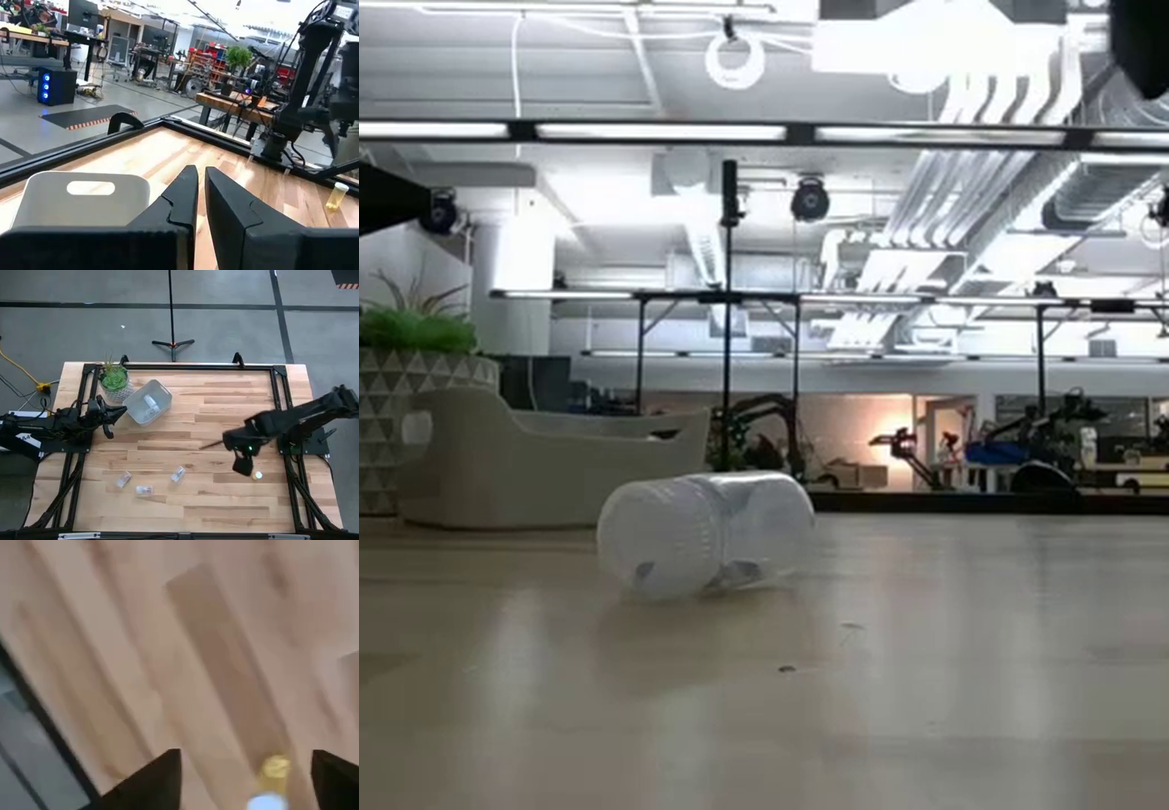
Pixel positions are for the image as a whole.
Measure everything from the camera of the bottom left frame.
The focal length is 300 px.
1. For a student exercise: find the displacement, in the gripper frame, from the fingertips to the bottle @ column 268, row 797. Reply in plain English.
The bottle @ column 268, row 797 is 0.025 m right, 0.088 m down and 0.096 m forward.
